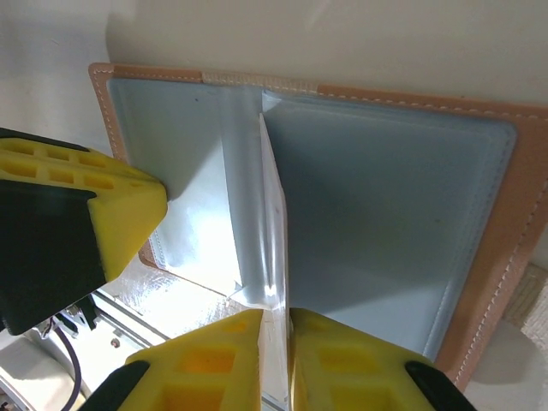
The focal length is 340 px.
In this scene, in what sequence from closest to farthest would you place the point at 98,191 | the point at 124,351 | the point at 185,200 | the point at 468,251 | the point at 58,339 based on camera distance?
the point at 468,251, the point at 98,191, the point at 185,200, the point at 124,351, the point at 58,339

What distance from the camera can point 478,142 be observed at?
0.243 ft

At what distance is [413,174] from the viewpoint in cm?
8.6

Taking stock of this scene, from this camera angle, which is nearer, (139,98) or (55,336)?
(139,98)

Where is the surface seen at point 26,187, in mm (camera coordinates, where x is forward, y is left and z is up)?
(98, 73, 5)

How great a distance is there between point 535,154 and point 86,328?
409mm

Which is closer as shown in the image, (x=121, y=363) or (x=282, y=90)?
(x=282, y=90)

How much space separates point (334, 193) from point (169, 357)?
6.3 centimetres

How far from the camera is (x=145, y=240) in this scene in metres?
0.136

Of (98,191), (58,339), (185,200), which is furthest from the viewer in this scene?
(58,339)

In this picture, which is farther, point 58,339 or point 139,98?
point 58,339

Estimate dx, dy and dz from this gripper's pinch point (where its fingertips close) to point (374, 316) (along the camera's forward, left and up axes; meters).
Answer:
(0.022, -0.034, -0.005)

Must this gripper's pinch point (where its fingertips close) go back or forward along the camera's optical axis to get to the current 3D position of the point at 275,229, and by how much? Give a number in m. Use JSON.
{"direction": "forward", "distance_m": 0.024}

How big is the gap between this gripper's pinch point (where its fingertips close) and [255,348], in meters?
0.025

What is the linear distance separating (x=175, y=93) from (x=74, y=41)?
0.064 metres

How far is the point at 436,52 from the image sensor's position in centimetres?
7.5

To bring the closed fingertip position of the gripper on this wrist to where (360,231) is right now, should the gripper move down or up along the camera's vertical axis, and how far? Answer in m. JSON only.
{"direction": "up", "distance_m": 0.026}

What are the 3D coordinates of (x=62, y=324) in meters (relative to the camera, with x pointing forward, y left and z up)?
(0.395, 0.249, -0.142)

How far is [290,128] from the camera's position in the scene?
0.327 feet

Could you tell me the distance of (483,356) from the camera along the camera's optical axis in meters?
0.107

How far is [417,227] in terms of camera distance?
93mm

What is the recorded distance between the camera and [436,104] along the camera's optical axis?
3.12 inches

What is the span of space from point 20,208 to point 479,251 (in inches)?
5.06

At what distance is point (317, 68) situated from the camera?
0.091 metres

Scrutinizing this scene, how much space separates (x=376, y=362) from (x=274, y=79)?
0.256 ft

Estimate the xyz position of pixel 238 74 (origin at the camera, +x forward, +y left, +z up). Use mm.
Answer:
(104, 11, 41)

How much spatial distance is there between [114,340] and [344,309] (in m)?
0.285
